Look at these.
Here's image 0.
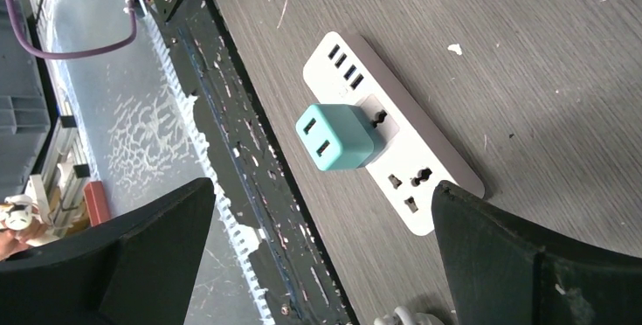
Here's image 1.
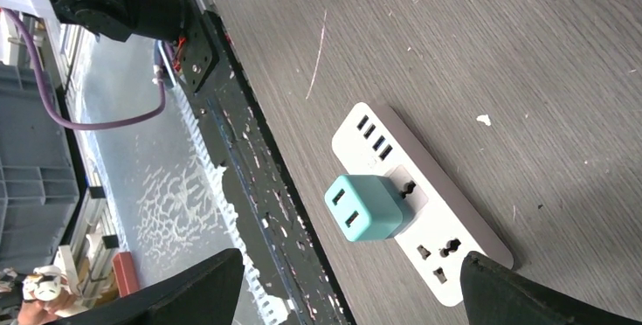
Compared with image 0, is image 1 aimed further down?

No.

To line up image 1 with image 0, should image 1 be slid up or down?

Up.

